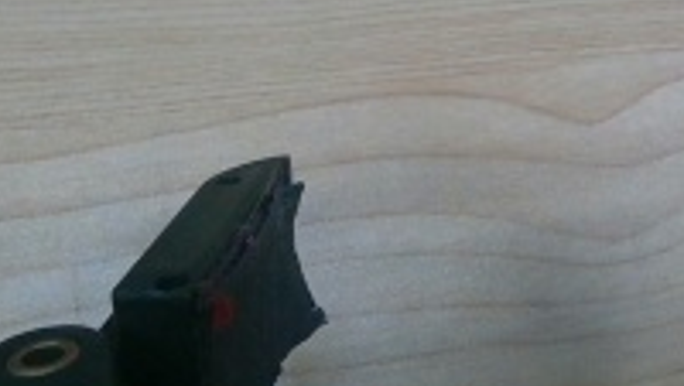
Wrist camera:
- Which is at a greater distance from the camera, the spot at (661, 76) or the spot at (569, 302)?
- the spot at (661, 76)
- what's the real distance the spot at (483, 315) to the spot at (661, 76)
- 2.6 inches
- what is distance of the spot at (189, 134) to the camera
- 5.6 inches
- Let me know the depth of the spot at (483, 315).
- 4.9 inches
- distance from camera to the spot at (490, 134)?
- 5.5 inches
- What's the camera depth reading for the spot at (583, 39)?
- 6.0 inches
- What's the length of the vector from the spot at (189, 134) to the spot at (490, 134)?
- 2.2 inches
